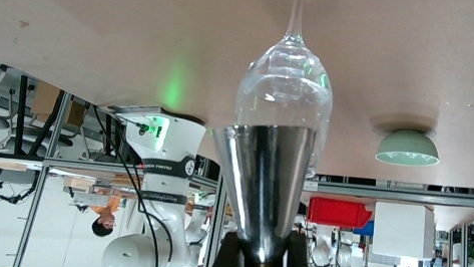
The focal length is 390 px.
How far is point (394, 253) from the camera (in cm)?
207.1
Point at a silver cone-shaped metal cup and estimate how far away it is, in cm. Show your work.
Pixel: (264, 159)
Opposite edges: (264, 126), (264, 262)
Apparent span = 262 - 126 = 136 px
True span ~ 4.9 cm
Distance from the camera = focal length * true span / apparent span = 390 * 4.9 / 136 = 14.1 cm
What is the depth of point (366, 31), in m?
0.463
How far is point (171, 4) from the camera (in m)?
0.460
